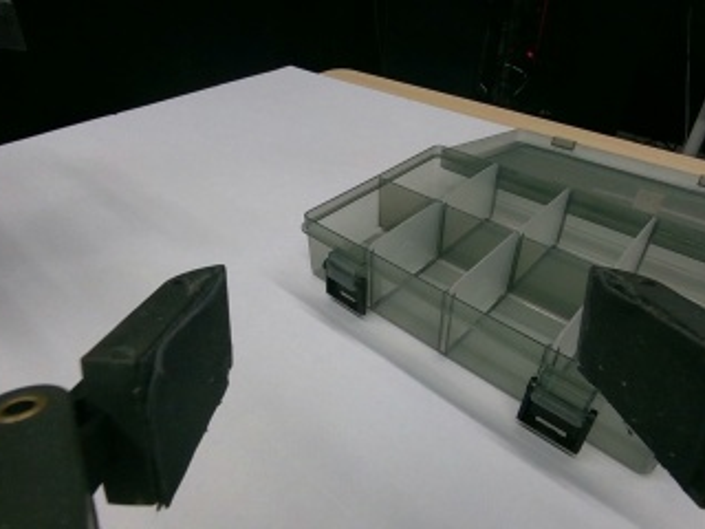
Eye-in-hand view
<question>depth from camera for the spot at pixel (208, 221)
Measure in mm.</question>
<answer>339</answer>
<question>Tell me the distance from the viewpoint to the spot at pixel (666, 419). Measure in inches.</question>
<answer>2.8</answer>
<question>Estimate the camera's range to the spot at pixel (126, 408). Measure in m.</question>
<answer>0.063</answer>
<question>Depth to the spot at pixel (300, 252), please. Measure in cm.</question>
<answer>30.7</answer>
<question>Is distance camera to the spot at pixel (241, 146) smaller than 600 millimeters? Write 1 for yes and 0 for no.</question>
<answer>1</answer>
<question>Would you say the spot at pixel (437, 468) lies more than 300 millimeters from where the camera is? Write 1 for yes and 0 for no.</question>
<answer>0</answer>
